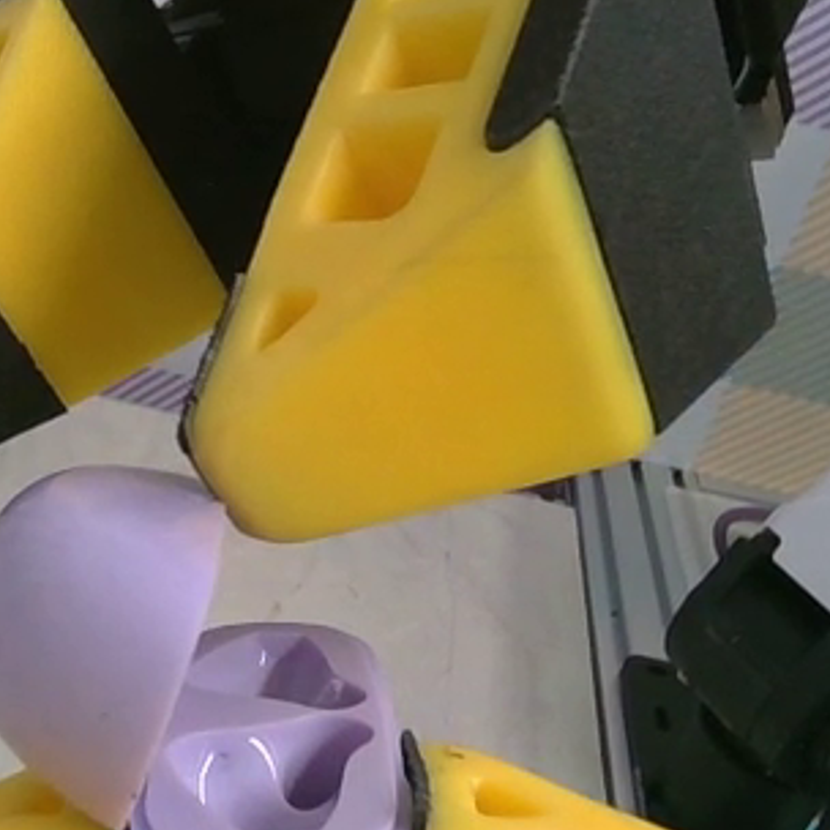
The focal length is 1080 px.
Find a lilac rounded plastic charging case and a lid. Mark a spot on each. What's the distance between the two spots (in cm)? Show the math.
Lilac rounded plastic charging case: pixel (238, 741), depth ≈ 7.7 cm
Lid: pixel (94, 577), depth ≈ 7.0 cm
Offset across the image ≈ 1.6 cm
Depth offset = 7.7 - 7.0 = 0.7 cm
Distance = √(offset across the image² + depth offset²) = √(1.6² + 0.7²) = 1.7 cm
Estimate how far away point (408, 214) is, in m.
0.085
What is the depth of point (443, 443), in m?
0.091
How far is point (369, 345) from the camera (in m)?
0.085
